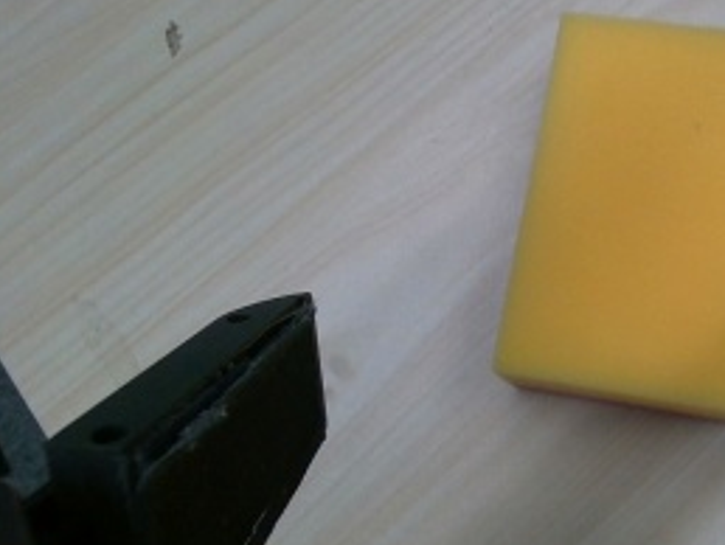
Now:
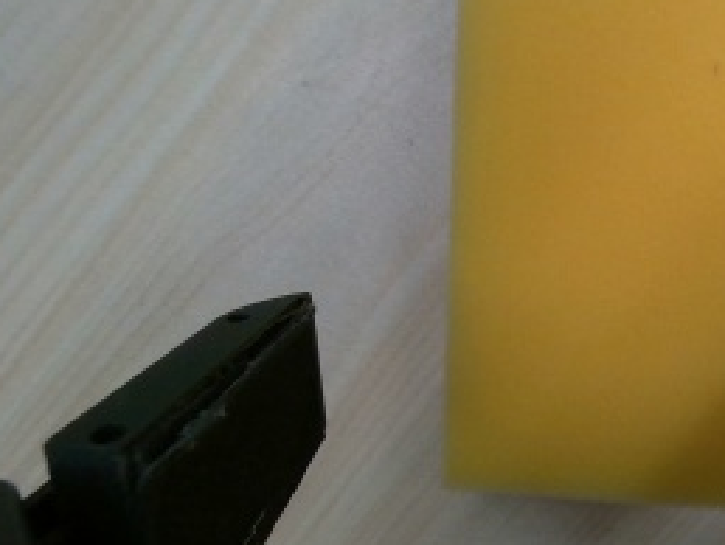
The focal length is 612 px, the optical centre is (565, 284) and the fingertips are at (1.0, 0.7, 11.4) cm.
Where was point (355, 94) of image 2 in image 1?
[465, 149]
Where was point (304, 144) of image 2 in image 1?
[425, 176]
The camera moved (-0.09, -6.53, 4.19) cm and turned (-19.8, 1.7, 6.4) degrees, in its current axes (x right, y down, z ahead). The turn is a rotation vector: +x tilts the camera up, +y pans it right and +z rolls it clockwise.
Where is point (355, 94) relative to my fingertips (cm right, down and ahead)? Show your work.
Same point in image 1: (465, 149)
Lens distortion: small
Corrected for the turn = (465, 149) rotated by (19.8, -1.7, -6.4) degrees = (400, -87)
Disparity in y = -87 - 94 = -181 px
Pixels from centre = -87 - 284 = -371 px
Depth = (focal length × move down - pixels from centre × move ahead) / disparity = (612 × (-6.53) - (-371) × 4.19) / (-181) = (-3996.36 - (-1554.49)) / (-181) = -2441.87 / (-181) = 13.5 cm
Right of the camera = (x - centre x) × depth / focal length = (355 - 565) × 13.5 / 612 = -4.6 cm
Down from the camera = (y - centre y) × depth / focal length = (94 - 284) × 13.5 / 612 = -4.2 cm
From the fingertips = (right, down, depth) - fingertips = (-4.6, -4.2, 13.5) - (1.0, 0.7, 11.4) = (-5.6, -4.9, 2.1) cm
Would the fingertips close on that exact spot? no
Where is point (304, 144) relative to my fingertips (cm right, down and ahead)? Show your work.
Same point in image 1: (425, 176)
Lens distortion: small
Corrected for the turn = (425, 176) rotated by (19.8, -1.7, -6.4) degrees = (360, -47)
Disparity in y = -47 - 144 = -191 px
Pixels from centre = -47 - 284 = -331 px
Depth = (focal length × move down - pixels from centre × move ahead) / disparity = (612 × (-6.53) - (-331) × 4.19) / (-191) = (-3996.36 - (-1386.89)) / (-191) = -2609.47 / (-191) = 13.7 cm
Right of the camera = (x - centre x) × depth / focal length = (304 - 565) × 13.7 / 612 = -5.8 cm
Down from the camera = (y - centre y) × depth / focal length = (144 - 284) × 13.7 / 612 = -3.1 cm
From the fingertips = (right, down, depth) - fingertips = (-5.8, -3.1, 13.7) - (1.0, 0.7, 11.4) = (-6.8, -3.8, 2.3) cm
Would the fingertips close on that exact spot? no
